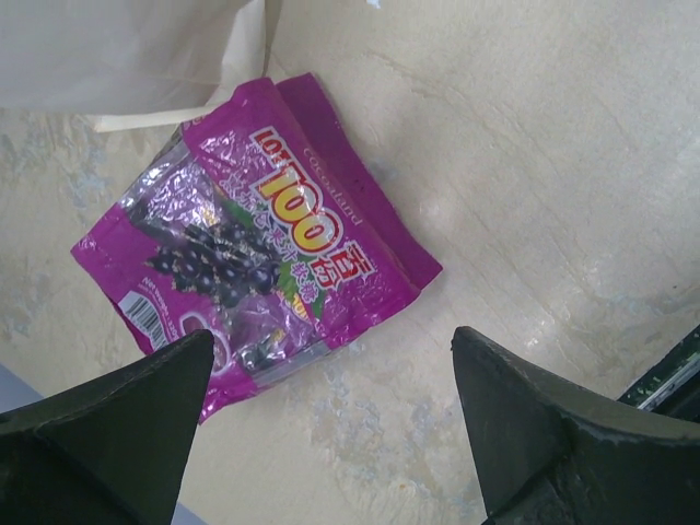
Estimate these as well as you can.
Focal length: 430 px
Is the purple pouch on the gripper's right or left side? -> Left
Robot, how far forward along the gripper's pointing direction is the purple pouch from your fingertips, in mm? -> 71mm
